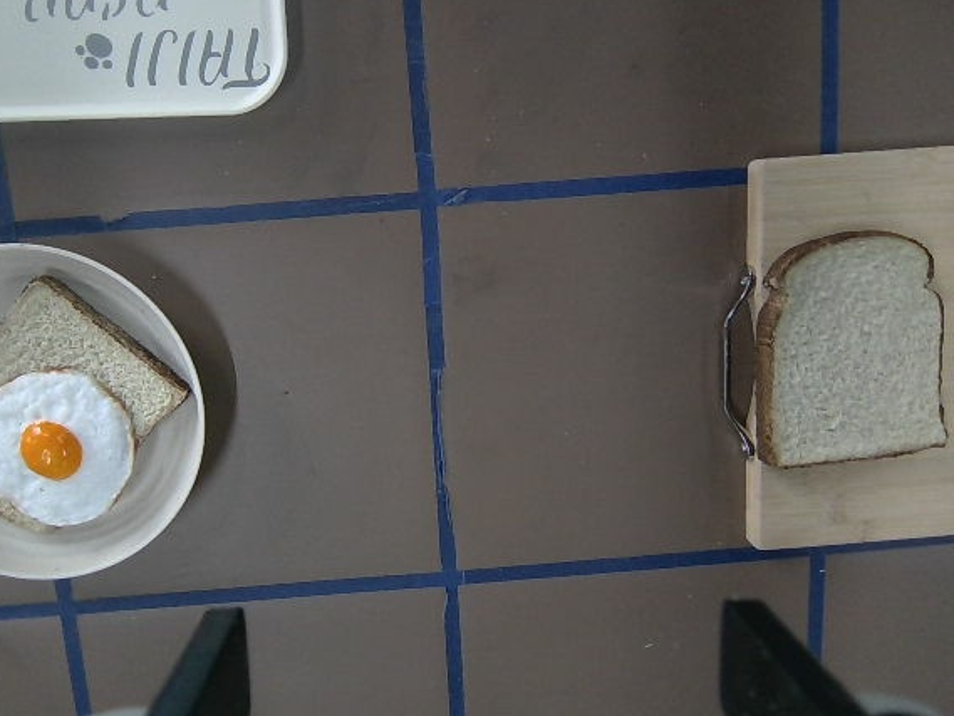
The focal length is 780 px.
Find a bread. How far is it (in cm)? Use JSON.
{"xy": [850, 316], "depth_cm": 44.5}
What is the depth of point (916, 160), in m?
0.44
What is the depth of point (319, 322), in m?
0.46
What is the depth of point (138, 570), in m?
0.49
